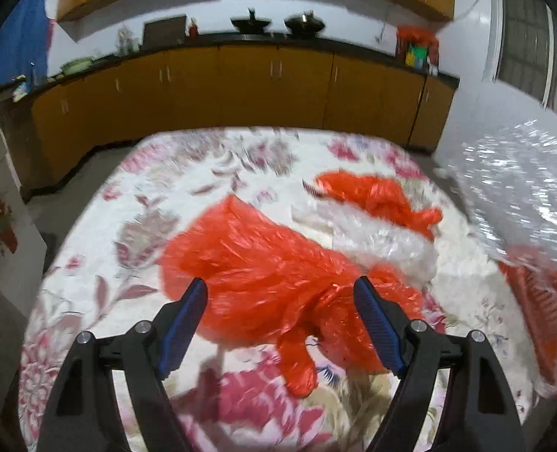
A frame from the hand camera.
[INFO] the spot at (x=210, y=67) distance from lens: 1.178 m
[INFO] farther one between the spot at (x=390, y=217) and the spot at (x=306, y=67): the spot at (x=306, y=67)
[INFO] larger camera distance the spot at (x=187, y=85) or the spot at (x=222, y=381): the spot at (x=187, y=85)
